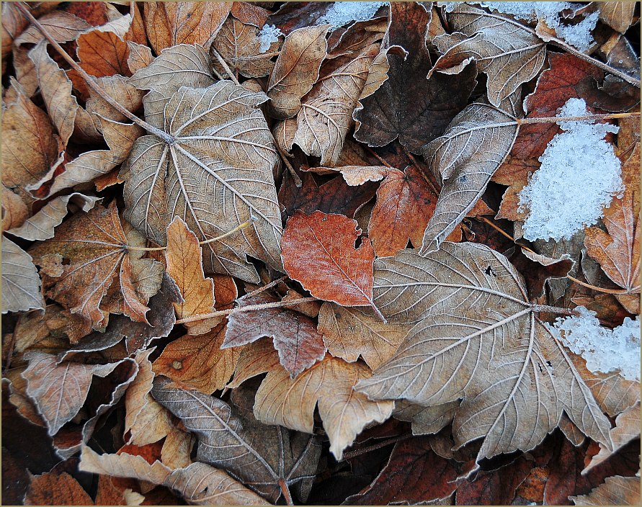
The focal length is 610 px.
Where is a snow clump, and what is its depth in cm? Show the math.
Pixel: (571, 178)
Edge pixels: (545, 238), (586, 104)
Size in pixels = √((586 − 545)² + (238 − 104)²) = 140 px
True size ≈ 6.4 cm
Depth = focal length × true size / size in pixels = 610 × 6.4 / 140 = 27.9 cm
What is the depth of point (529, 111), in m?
0.28
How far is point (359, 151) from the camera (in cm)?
29.7
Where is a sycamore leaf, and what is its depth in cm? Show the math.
Pixel: (478, 351)
Edge pixels: (378, 260), (609, 446)
Size in pixels = √((609 − 378)² + (446 − 260)²) = 297 px
True size ≈ 12.6 cm
Depth = focal length × true size / size in pixels = 610 × 12.6 / 297 = 25.9 cm
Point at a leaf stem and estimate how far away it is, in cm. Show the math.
Pixel: (246, 309)
Edge pixels: (176, 322), (315, 299)
Size in pixels = √((315 − 176)² + (322 − 299)²) = 141 px
True size ≈ 6.3 cm
Depth = focal length × true size / size in pixels = 610 × 6.3 / 141 = 27.3 cm
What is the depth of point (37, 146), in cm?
26.6
